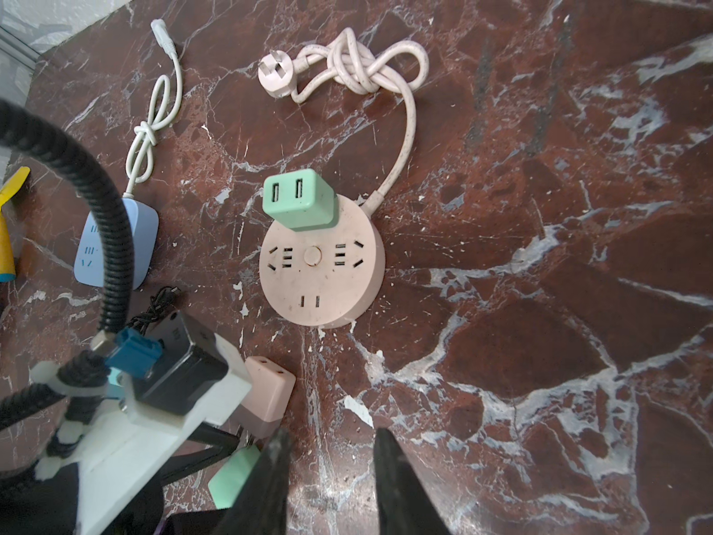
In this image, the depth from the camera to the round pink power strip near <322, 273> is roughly 22.7 centimeters.
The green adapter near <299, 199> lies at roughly 19.3 centimeters from the camera.
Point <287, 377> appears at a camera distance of 23.0 centimeters.
